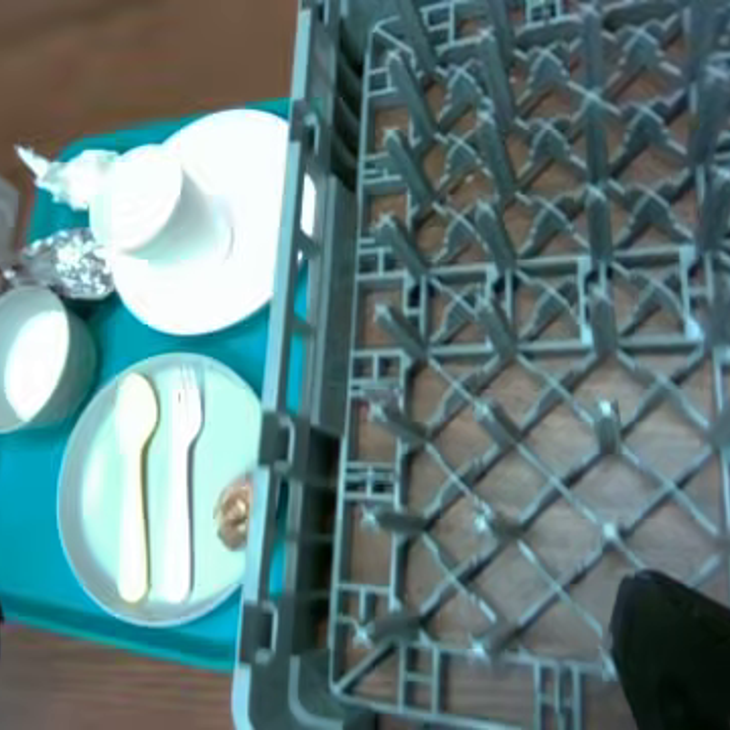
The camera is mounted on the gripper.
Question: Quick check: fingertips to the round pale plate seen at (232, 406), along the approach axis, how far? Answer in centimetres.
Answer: 33.7

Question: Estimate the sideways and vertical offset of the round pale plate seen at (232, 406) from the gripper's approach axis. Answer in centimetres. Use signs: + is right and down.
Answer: (-5.3, 15.0)

